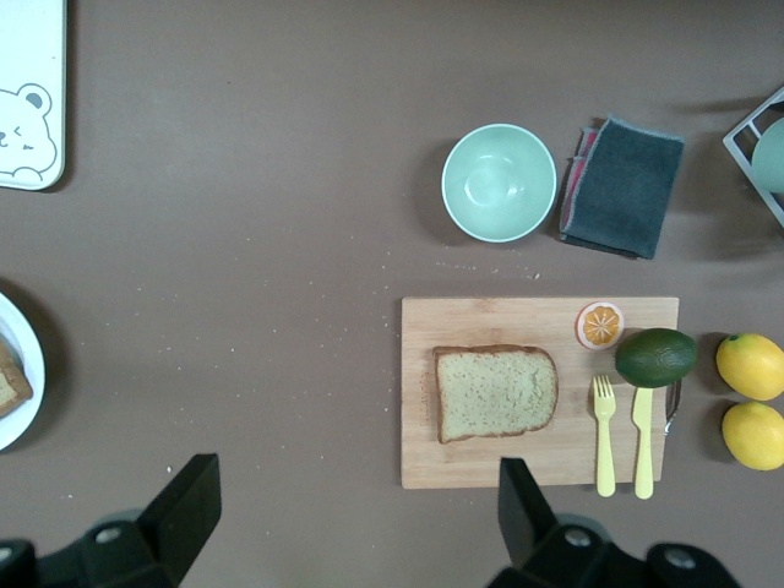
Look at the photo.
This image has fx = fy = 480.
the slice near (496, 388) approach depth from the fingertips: 374 mm
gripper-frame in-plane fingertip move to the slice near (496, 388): right 132 mm, down 91 mm
